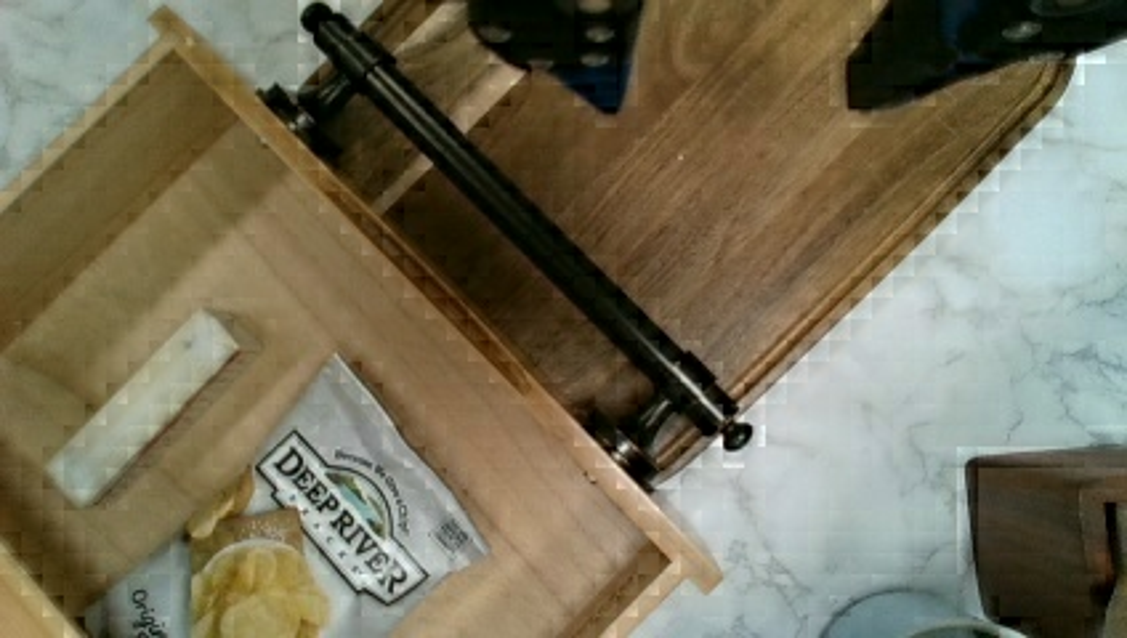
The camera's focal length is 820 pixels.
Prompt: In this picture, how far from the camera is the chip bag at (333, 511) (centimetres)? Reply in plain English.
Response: The estimated depth of the chip bag at (333, 511) from the camera is 41.4 cm.

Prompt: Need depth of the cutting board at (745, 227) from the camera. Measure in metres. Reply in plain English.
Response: The cutting board at (745, 227) has a depth from the camera of 0.463 m.

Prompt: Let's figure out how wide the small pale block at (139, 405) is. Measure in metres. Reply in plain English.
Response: The small pale block at (139, 405) is roughly 0.029 m across.

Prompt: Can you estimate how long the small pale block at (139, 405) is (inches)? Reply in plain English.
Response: From one end to the other, the small pale block at (139, 405) is roughly 4.5 in.

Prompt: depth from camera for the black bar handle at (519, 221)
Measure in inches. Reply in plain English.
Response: The z-distance from the camera to the black bar handle at (519, 221) is 15.6 in.

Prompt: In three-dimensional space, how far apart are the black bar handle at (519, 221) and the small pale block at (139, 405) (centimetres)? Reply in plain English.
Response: The estimated distance from the small pale block at (139, 405) to the black bar handle at (519, 221) is 21.6 cm.

